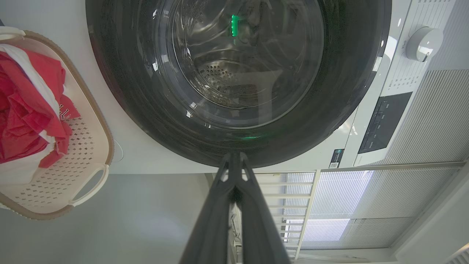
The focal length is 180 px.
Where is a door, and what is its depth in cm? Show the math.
Pixel: (341, 73)
Endpoints: (106, 83), (370, 83)
Span in the image = 370 - 106 = 264 px
Actual span ~ 48.8 cm
Distance from the camera = focal length * actual span / span in the image = 180 * 48.8 / 264 = 33.3 cm
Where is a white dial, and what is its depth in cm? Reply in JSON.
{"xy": [423, 42], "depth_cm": 29.4}
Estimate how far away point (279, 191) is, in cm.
189.5
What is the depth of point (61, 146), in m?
0.350
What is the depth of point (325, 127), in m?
0.364
